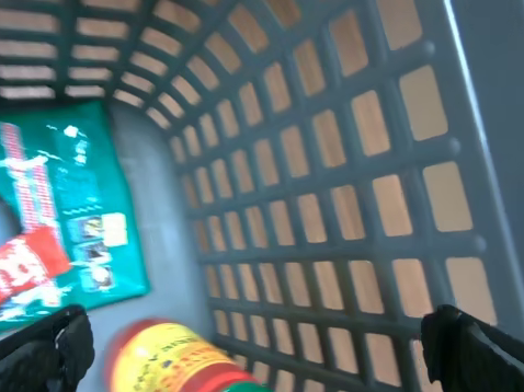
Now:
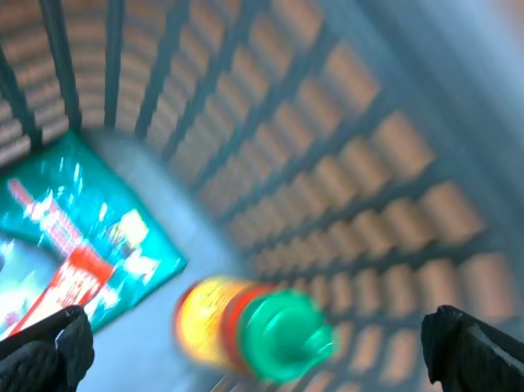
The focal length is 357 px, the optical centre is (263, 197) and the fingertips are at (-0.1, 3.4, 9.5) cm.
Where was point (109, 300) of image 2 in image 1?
[46, 299]
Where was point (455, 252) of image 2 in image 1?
out of view
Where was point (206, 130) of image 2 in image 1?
[243, 167]
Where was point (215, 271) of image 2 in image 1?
[173, 310]
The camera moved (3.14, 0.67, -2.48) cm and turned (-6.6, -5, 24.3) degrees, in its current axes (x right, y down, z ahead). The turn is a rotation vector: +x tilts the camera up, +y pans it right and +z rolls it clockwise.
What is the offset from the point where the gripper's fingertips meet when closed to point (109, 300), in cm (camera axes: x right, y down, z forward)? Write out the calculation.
Same point in image 1: (46, 299)
Lens distortion: small
Corrected for the turn = (46, 299) rotated by (6.6, 5, -24.3) degrees = (140, 321)
Parallax in x = 140 - 109 = 31 px
Pixels from centre = 140 - 263 = -123 px
Depth = (focal length · move right - pixels from centre · move ahead) / parallax = (357 · 3.14 - (-123) · (-2.48)) / 31 = (1120.98 - 305.04) / 31 = 815.94 / 31 = 26.3 cm
Right of the camera = (x - centre x) · depth / focal length = (109 - 263) · 26.3 / 357 = -11.3 cm
Down from the camera = (y - centre y) · depth / focal length = (300 - 197) · 26.3 / 357 = 7.6 cm
Offset = (right, down, depth) - fingertips = (-11.3, 7.6, 26.3) - (-0.1, 3.4, 9.5) = (-11.2, 4.2, 16.8) cm
Is that point where the fingertips would close? no
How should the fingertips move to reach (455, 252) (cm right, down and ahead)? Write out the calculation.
Same point in image 1: out of view, so can't triangulate
Depth ≈ 15.3 cm
Right of the camera = (x - centre x) · depth / focal length = (455 - 263) · 15.3 / 357 = 8.2 cm
Down from the camera = (y - centre y) · depth / focal length = (252 - 197) · 15.3 / 357 = 2.4 cm
Offset = (right, down, depth) - fingertips = (8.2, 2.4, 15.3) - (-0.1, 3.4, 9.5) = (8.3, -1.0, 5.8) cm
Is that point where the fingertips would close? no
